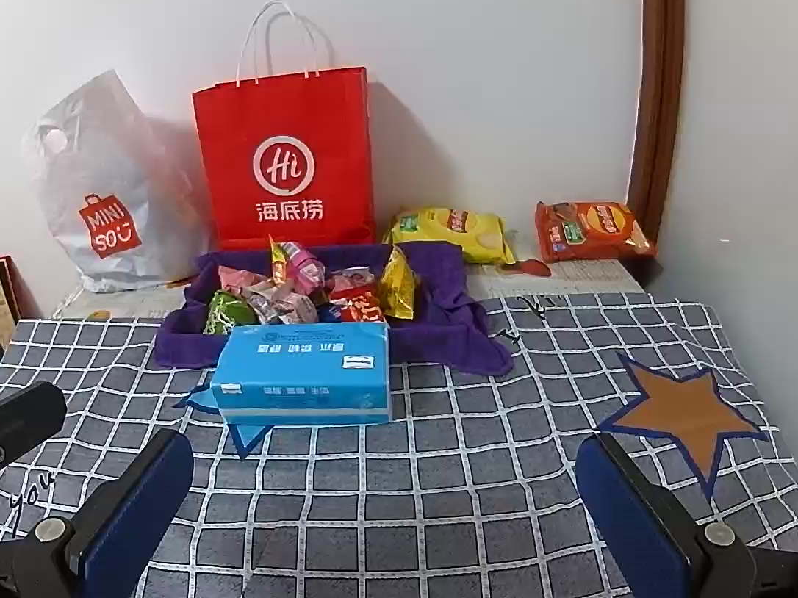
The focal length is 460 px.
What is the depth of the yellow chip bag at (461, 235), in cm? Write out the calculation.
Actual size ≈ 16.7 cm
Opposite edges: (391, 227), (506, 241)
Size in pixels = √((506 − 391)² + (241 − 227)²) = 116 px
Depth = focal length × actual size / size in pixels = 460 × 16.7 / 116 = 66.2 cm
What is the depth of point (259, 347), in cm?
40.0
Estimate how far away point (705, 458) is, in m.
0.31
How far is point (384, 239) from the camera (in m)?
0.65
